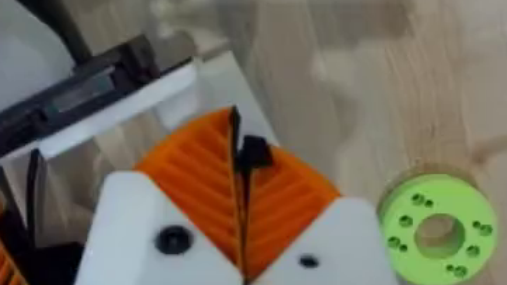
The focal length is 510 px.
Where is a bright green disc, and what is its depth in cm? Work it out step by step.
Location: (434, 200)
Edge pixels: (424, 176), (456, 282)
Apparent size = sqrt((456 - 424)^2 + (282 - 176)^2) = 111 px
Real size: about 8.8 cm
Depth = focal length * real size / apparent size = 510 * 8.8 / 111 = 40.4 cm
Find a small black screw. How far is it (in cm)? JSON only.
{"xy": [176, 237], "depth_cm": 14.3}
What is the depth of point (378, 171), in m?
0.400
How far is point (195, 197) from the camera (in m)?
0.162
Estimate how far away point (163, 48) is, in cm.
38.7
